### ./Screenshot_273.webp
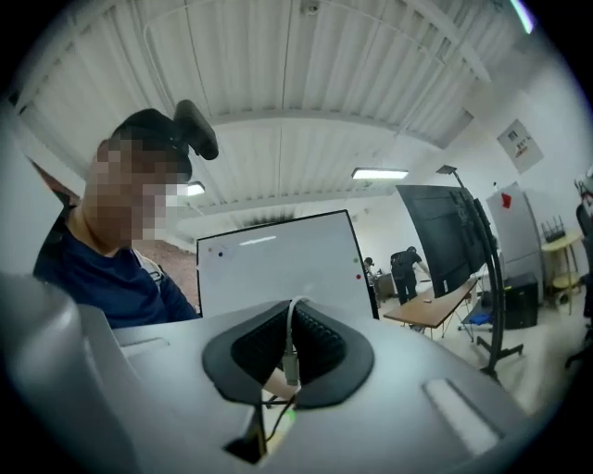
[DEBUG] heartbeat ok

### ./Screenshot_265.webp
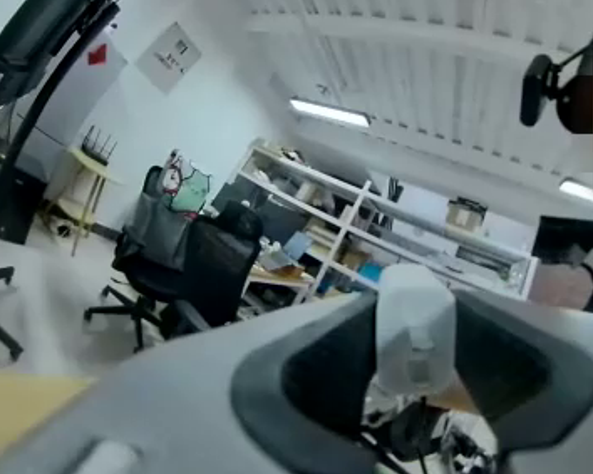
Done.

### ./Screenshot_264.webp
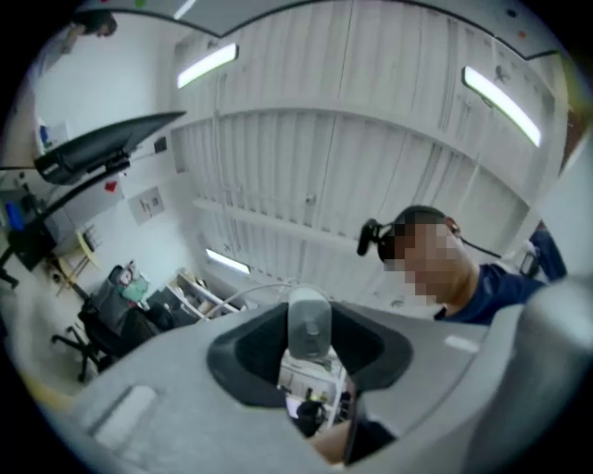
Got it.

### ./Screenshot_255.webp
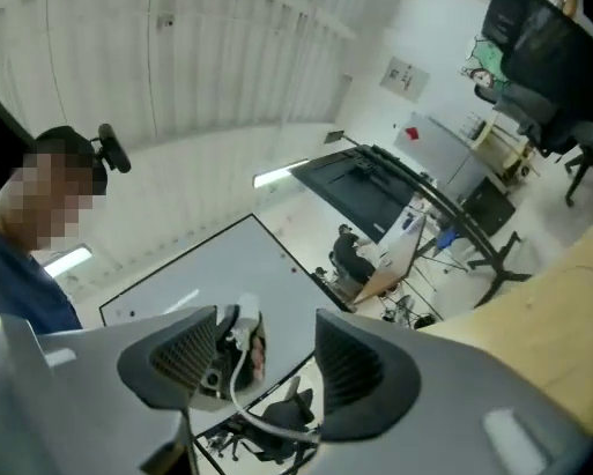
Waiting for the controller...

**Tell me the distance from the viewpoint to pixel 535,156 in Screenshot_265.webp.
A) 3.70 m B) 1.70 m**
B

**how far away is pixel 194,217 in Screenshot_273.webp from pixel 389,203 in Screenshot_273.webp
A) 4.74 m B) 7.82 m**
A

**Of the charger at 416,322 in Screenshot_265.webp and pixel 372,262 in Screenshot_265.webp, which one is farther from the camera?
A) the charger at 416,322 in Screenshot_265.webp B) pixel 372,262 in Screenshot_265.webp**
B

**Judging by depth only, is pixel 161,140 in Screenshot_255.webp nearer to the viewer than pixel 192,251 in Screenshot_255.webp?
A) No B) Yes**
A

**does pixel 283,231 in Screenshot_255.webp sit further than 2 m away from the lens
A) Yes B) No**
A

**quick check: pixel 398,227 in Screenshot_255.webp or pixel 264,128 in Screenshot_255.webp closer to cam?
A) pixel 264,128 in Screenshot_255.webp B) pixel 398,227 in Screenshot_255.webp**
A

